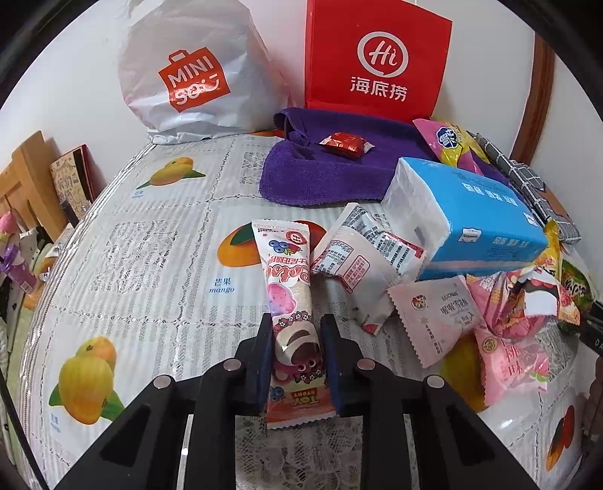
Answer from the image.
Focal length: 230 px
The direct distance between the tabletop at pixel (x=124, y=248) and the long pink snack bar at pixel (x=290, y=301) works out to 15.4 centimetres.
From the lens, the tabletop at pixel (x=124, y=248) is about 15.8 centimetres away.
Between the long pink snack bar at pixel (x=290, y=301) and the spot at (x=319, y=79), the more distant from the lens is the spot at (x=319, y=79).
